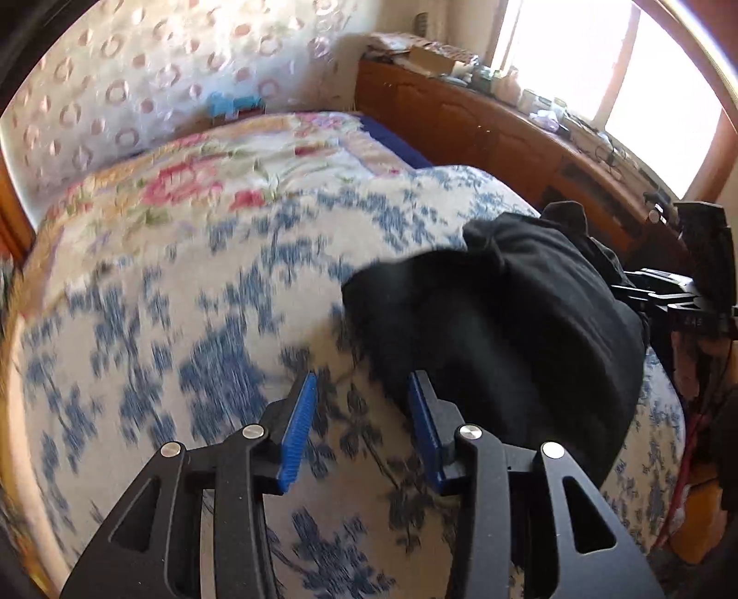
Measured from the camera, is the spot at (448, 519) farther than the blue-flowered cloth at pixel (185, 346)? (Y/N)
N

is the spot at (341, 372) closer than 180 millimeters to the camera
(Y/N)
Y

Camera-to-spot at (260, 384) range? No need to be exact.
About 131 millimeters

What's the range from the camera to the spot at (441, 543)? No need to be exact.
About 99 millimeters

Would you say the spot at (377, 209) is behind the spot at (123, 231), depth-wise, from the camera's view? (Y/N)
N

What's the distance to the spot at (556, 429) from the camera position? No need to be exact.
About 110 millimeters

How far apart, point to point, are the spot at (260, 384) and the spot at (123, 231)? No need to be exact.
About 713 millimeters

